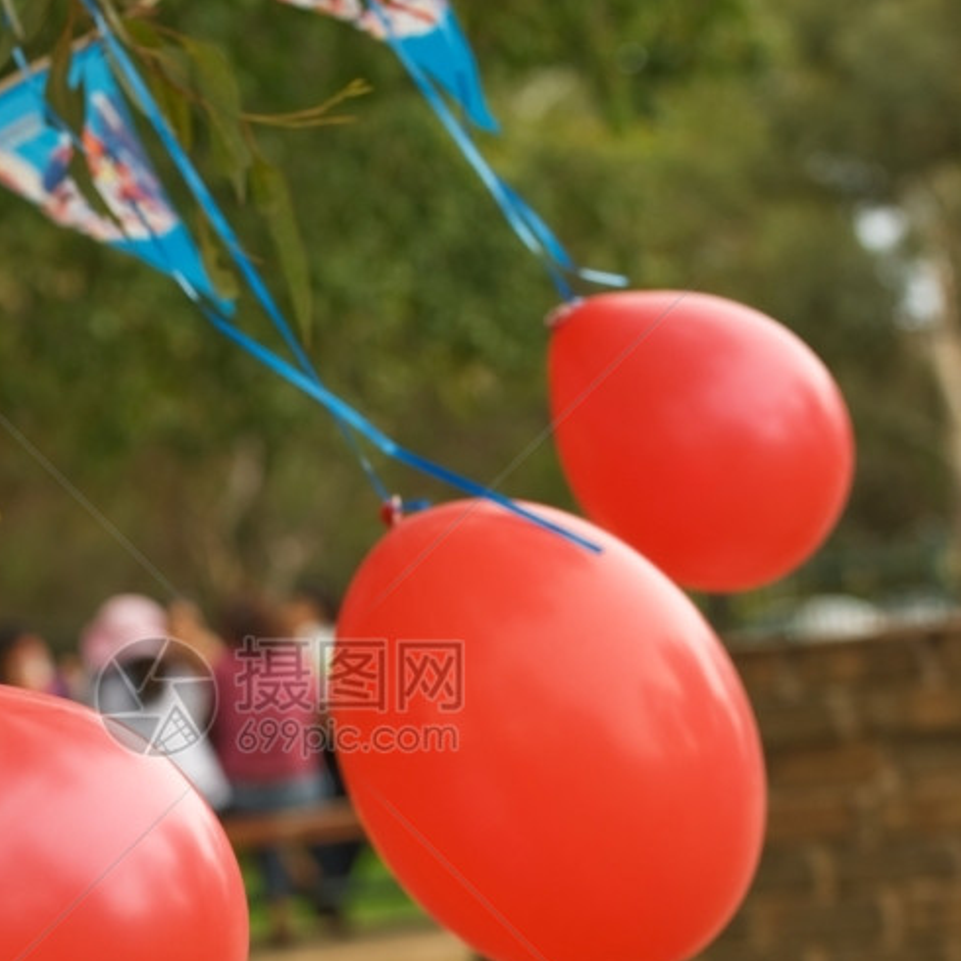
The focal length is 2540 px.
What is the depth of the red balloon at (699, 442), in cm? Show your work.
Opposite edges: (554, 440), (854, 440)
True size ~ 28.8 cm
Size in the image = 854 - 554 = 300 px
Depth = focal length * true size / size in the image = 2540 * 28.8 / 300 = 243.8 cm
